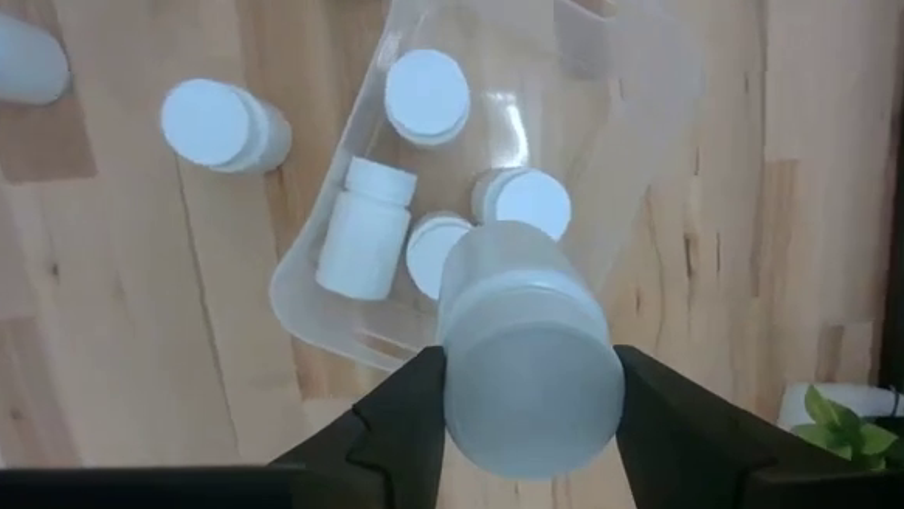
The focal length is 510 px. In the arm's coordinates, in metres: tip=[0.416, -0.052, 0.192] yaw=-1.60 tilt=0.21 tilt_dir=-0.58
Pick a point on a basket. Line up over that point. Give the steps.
Basket: pixel (642, 137)
Spot straight below the gripper: (530, 365)
Error right in the image ≈ 0.110 m
Error up in the image ≈ 0.068 m
Image right, in the arm's axes = (cos(yaw), sin(yaw)) = (cos(-1.60), sin(-1.60)) = (-0.029, -1.000)
Image up, in the arm's axes = (-sin(yaw), cos(yaw)) = (1.000, -0.029)
Move = error right · image right + error up · image up = 0.110 · (-0.029, -1.000) + 0.068 · (1.000, -0.029) = (0.065, -0.112) m
Target = tip + move = (0.416, -0.052) + (0.065, -0.112) = (0.481, -0.164) m
Distance to move = √(0.065² + (-0.112)²) = 0.129 m
Lined up before moving (within 0.02 m)? 0.129 ≥ 0.02, so no
